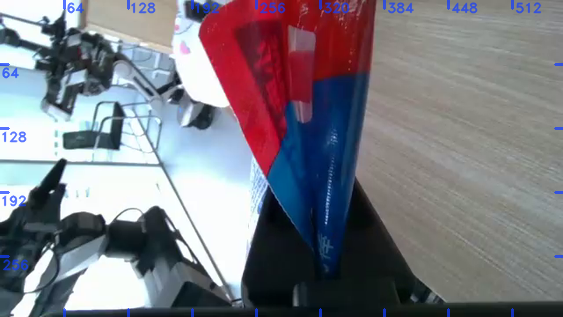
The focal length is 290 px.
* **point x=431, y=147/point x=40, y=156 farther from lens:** Point x=40, y=156.
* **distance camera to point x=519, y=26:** 10.0 inches.
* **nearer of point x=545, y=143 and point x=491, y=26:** Point x=545, y=143.
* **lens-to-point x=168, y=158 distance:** 111.1 inches.
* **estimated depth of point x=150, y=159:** 120.0 inches.
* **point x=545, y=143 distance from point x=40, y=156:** 170.3 inches.
